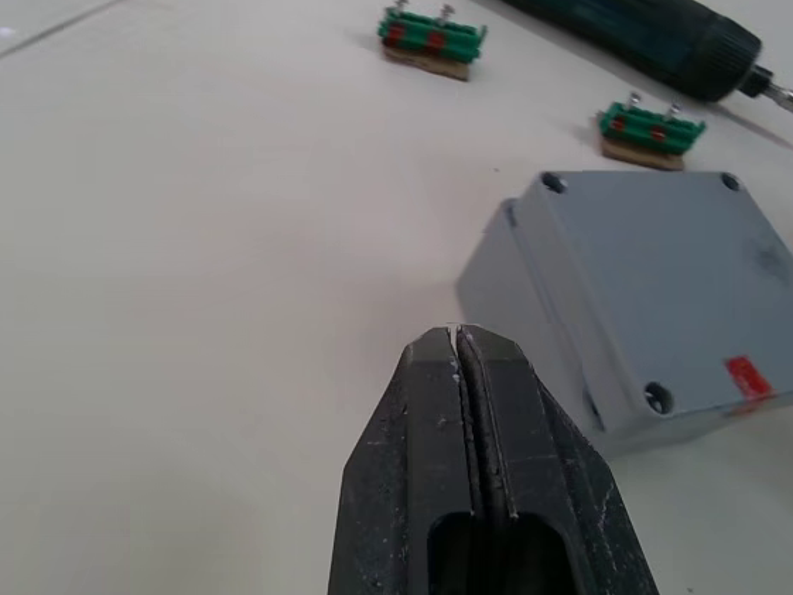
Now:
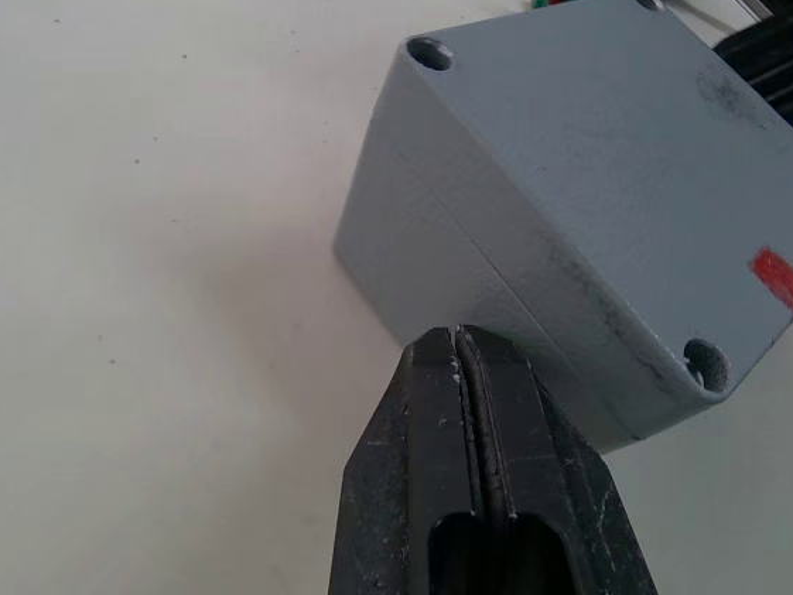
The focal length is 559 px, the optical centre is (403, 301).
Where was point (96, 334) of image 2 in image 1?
[313, 382]
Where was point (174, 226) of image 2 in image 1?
[354, 308]
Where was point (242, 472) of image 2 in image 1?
hidden
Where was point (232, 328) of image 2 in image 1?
hidden
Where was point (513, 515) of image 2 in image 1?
on the gripper
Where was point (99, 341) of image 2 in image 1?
[315, 387]
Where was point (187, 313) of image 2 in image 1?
[368, 369]
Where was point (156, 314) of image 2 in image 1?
[348, 369]
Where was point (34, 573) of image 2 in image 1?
[291, 534]
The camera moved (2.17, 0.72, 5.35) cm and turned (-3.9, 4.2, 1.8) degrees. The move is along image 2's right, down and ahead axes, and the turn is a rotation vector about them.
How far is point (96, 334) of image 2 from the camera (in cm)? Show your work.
In image 1: (313, 382)
Lens distortion: small
With the camera's turn undone = (313, 382) rotated by (3.9, -4.2, -1.8) degrees = (273, 348)
Shift in x = 273 - 96 = 177 px
Pixels from centre = 273 - 403 = -130 px
Depth = (focal length × move right - pixels from centre × move ahead) / shift = (559 × 2.17 - (-130) × 5.35) / 177 = (1213.03 - (-695.5)) / 177 = 1908.53 / 177 = 10.8 cm
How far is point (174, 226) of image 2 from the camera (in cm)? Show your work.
In image 1: (354, 308)
Lens distortion: small
With the camera's turn undone = (354, 308) rotated by (3.9, -4.2, -1.8) degrees = (312, 272)
Shift in x = 312 - 174 = 138 px
Pixels from centre = 312 - 403 = -91 px
Depth = (focal length × move right - pixels from centre × move ahead) / shift = (559 × 2.17 - (-91) × 5.35) / 138 = (1213.03 - (-486.85)) / 138 = 1699.88 / 138 = 12.3 cm
